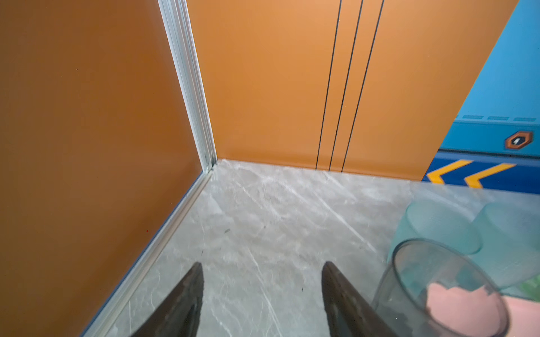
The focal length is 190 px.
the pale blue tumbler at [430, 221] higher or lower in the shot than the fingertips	higher
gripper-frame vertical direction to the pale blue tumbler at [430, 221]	down
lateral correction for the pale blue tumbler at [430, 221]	right
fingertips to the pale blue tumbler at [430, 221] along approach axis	134 millimeters
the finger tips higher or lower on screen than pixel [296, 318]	higher
